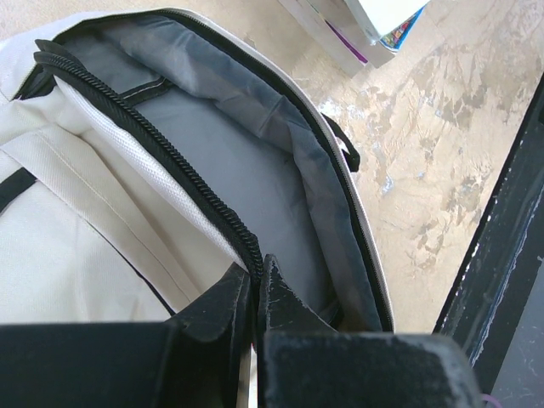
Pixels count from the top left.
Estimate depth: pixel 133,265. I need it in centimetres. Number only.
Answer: 22.8
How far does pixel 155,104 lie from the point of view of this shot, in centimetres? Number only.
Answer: 25.1
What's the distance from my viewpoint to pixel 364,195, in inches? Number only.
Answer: 13.2
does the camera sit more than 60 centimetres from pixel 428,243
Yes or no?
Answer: No
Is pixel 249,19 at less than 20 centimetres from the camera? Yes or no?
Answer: No
